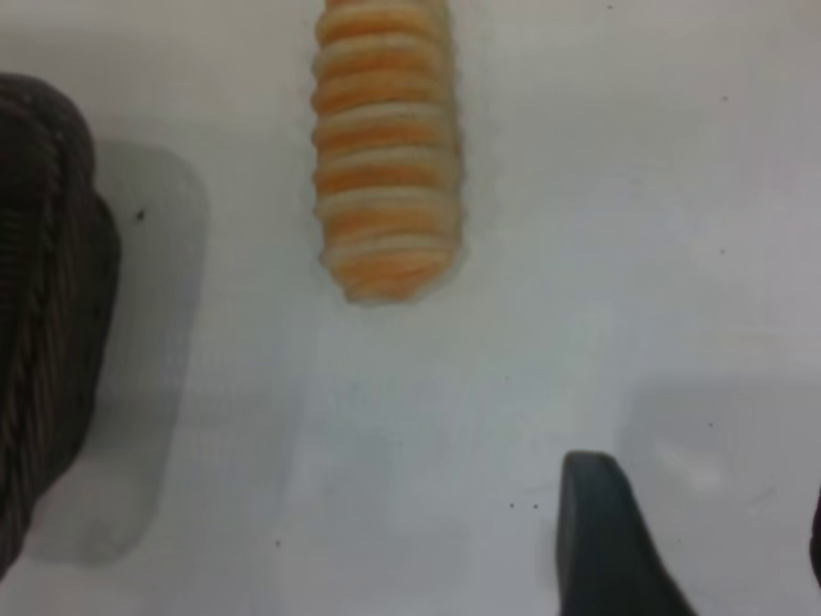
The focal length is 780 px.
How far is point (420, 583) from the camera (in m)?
0.328
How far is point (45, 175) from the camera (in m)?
0.291
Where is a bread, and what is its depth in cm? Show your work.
Pixel: (386, 135)
Edge pixels: (317, 151), (460, 147)
Apparent size = √((460 − 317)² + (151 − 147)²) = 143 px
Real size ≈ 6.1 cm
Distance = focal length × real size / apparent size = 780 × 6.1 / 143 = 33.3 cm
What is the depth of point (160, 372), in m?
0.369
